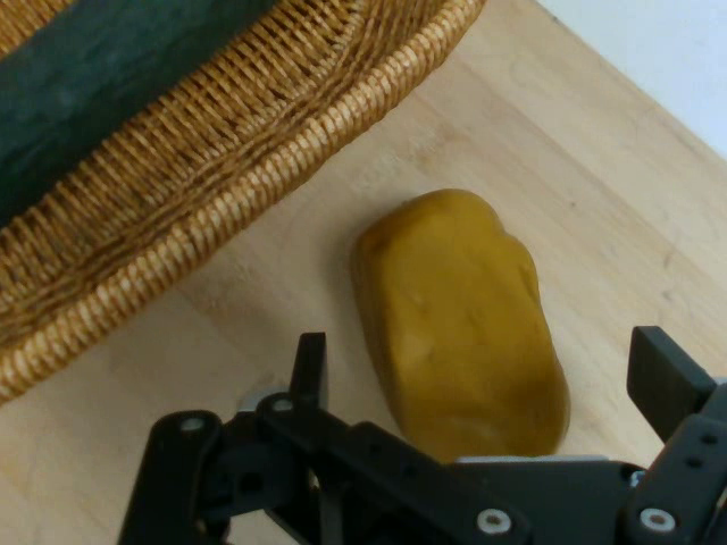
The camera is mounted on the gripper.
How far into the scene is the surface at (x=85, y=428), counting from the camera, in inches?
About 9.0 in from the camera.
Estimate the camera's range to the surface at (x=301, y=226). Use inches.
Close to 10.1 in.
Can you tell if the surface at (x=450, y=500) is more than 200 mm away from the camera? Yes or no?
No
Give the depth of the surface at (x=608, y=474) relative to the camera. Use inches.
Its depth is about 4.4 in.
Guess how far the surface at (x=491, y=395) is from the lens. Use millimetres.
Maybe 201 mm.
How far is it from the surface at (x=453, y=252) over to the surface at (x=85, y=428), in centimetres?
Approximately 13.4 cm.
